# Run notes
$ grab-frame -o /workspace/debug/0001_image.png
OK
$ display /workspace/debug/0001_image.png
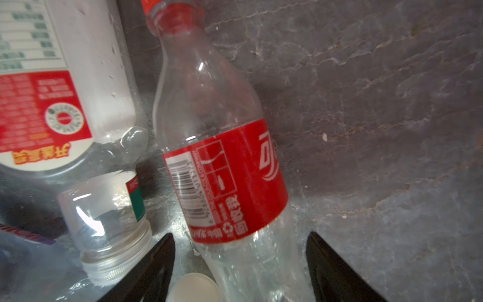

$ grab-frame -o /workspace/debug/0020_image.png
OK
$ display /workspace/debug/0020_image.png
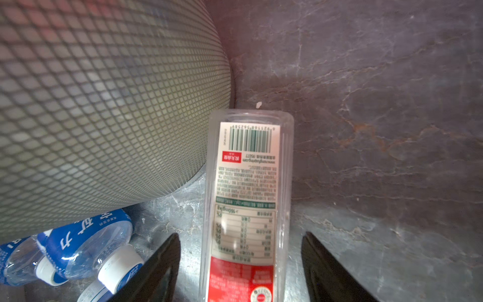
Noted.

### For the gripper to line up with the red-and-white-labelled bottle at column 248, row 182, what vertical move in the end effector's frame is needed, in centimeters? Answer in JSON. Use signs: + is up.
{"up_cm": 2.2}

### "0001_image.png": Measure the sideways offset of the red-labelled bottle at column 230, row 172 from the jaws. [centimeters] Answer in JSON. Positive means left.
{"left_cm": 0.3}

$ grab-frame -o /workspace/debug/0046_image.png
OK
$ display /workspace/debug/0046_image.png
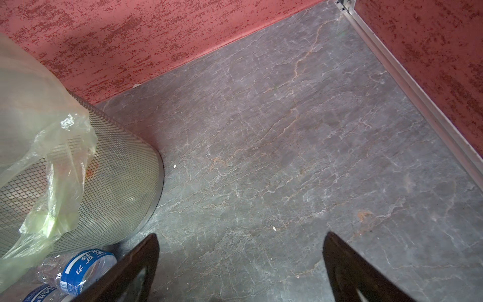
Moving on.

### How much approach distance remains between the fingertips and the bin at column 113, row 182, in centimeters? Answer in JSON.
{"answer_cm": 15.0}

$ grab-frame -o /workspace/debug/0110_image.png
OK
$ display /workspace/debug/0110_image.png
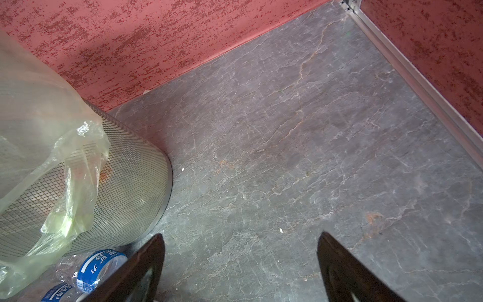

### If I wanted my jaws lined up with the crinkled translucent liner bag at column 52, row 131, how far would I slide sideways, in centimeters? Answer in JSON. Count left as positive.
{"left_cm": 17.8}

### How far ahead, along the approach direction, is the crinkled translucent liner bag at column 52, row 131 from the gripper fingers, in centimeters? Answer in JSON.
{"answer_cm": 9.3}

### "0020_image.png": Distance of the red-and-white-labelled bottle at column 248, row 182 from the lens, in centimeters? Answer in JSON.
{"answer_cm": 10.3}

